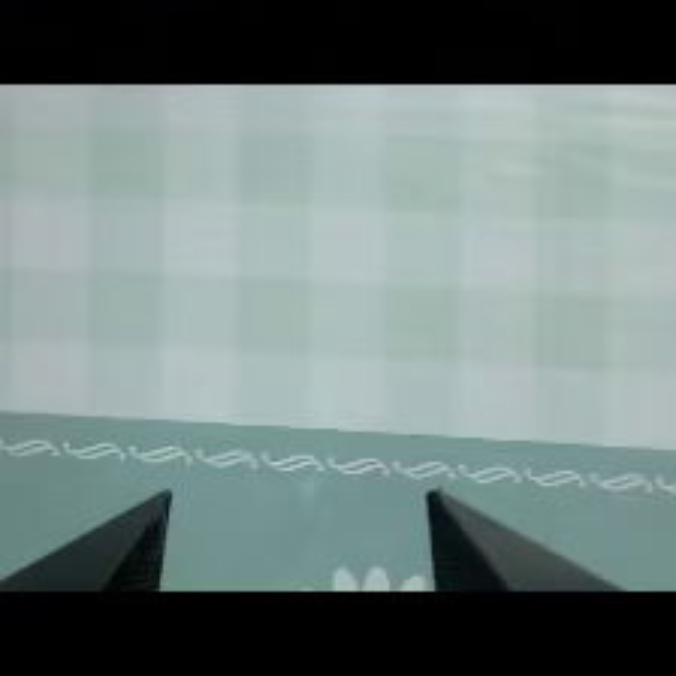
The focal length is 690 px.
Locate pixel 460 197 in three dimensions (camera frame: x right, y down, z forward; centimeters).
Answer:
(9.0, -9.7, 37.4)

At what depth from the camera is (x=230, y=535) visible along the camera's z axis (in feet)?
1.21

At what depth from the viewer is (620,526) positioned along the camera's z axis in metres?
0.38

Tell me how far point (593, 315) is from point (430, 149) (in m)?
0.13

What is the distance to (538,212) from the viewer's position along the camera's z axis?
0.38 metres

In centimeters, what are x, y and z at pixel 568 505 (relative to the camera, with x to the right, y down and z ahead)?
(14.9, 7.0, 37.4)

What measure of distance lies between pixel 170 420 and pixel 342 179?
0.16 meters

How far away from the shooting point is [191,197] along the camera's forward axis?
372 mm

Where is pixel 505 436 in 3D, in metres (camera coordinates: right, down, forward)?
(0.115, 0.032, 0.374)

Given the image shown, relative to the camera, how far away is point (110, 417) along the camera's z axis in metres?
0.37

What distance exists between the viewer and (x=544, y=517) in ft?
1.23

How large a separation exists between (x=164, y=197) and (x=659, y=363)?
0.28 m

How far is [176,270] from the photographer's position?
0.37 metres

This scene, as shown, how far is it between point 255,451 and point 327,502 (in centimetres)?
4.8

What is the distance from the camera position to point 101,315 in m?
0.37

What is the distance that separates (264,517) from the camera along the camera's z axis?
369 millimetres

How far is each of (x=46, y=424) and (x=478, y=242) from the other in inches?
9.88

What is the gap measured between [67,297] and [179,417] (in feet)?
0.29
